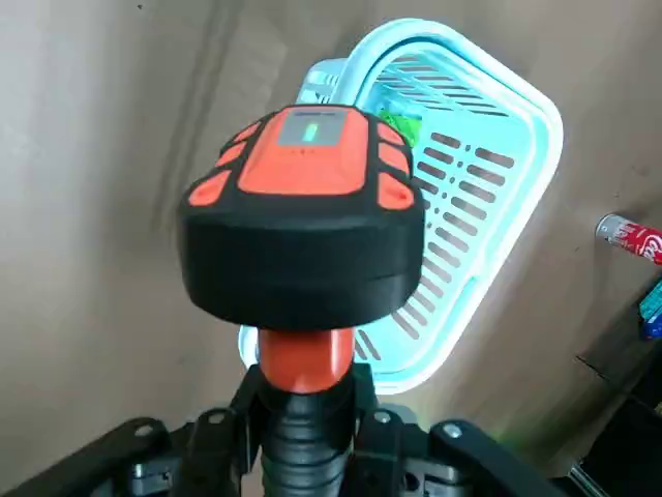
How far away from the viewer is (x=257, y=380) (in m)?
0.13

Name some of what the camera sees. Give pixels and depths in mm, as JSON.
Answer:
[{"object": "scanner", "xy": [305, 207], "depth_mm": 94}]

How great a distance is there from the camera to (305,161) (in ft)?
0.37

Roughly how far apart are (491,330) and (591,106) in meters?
0.42

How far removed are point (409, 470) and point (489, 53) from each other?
533 millimetres

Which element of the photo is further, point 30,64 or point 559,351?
point 559,351

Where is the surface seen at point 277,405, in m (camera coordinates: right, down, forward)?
(-0.017, 0.047, 0.124)

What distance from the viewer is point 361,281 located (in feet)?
0.31

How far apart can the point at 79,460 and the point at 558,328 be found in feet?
3.12

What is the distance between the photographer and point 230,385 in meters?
0.57

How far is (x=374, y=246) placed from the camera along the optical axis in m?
0.09

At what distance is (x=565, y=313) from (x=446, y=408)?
32.4 centimetres

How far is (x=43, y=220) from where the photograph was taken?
1.265 ft

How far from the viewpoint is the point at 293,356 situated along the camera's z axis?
0.12 m

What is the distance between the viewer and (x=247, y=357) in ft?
1.08

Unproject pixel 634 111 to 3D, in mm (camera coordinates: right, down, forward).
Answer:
(494, -234, 652)

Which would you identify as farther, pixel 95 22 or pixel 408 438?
pixel 95 22

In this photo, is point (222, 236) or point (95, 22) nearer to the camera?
point (222, 236)
